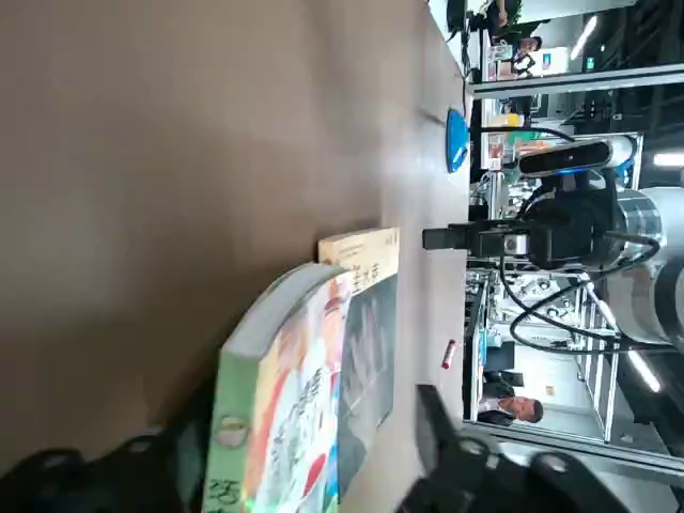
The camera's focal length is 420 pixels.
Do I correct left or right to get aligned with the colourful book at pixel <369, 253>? right
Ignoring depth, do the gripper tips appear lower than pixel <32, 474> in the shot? no
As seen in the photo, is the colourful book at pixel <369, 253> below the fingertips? no
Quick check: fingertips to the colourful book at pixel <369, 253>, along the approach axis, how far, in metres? about 0.23 metres
